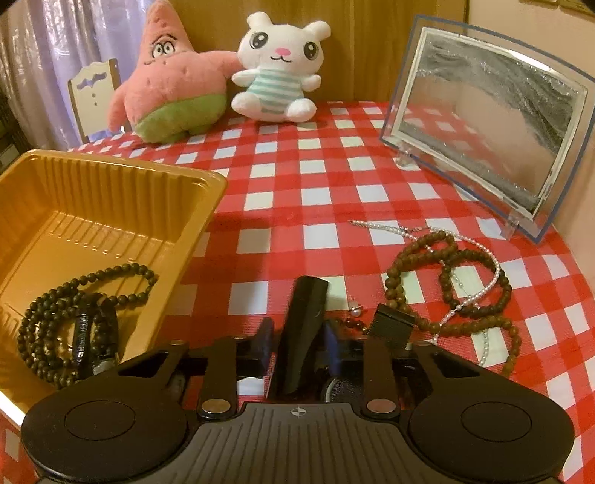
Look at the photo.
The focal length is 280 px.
Between the pink starfish plush @ <171, 76> and point <318, 387>, the one more in the foreground is point <318, 387>.
The camera's distance to the white bunny plush @ <280, 68> comes out to 32.9cm.
Looking at point <209, 311> and point <298, 349>, the one further back is point <209, 311>.
From the viewpoint of this photo, point <433, 207> is 24.1cm away.
Along the camera's viewing axis, point <336, 346> is 9.3cm out.
From the lens, point <428, 363> is about 7.1cm away.
In this image, the depth of point <156, 309> is roughly 12.5cm.
